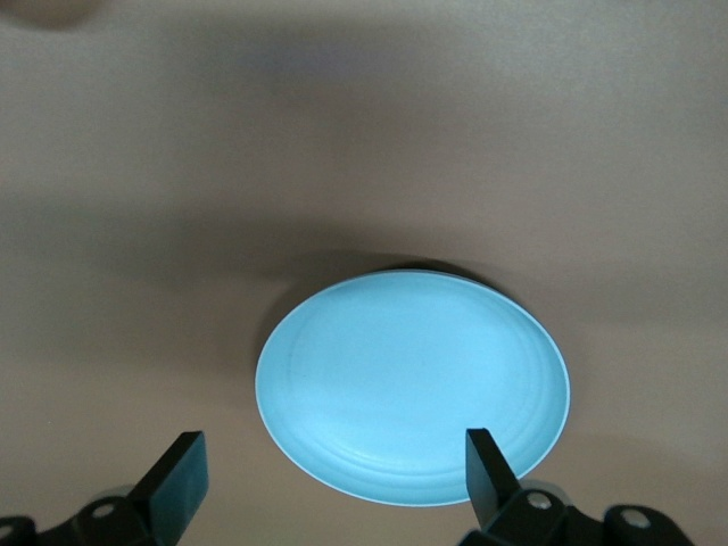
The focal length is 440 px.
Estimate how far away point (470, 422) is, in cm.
31.1
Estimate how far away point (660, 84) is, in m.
0.204
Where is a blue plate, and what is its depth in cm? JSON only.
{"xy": [395, 361], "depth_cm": 29.3}
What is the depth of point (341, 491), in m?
0.362
